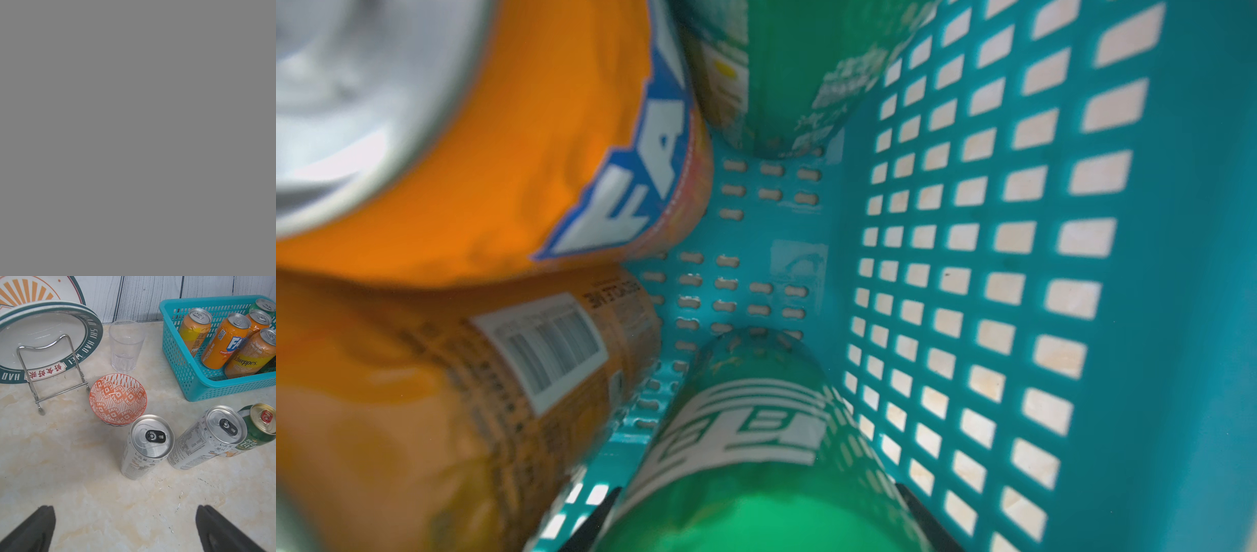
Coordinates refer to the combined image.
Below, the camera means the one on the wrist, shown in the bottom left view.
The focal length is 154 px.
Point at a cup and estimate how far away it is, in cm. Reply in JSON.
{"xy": [126, 345], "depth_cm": 32.5}
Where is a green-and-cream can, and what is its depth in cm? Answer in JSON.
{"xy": [258, 430], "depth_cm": 23.8}
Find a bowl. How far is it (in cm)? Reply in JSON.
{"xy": [118, 398], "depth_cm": 35.4}
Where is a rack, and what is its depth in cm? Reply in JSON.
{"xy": [42, 412], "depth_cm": 33.2}
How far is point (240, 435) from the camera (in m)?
0.195
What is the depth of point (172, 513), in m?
0.276
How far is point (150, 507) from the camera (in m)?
0.277
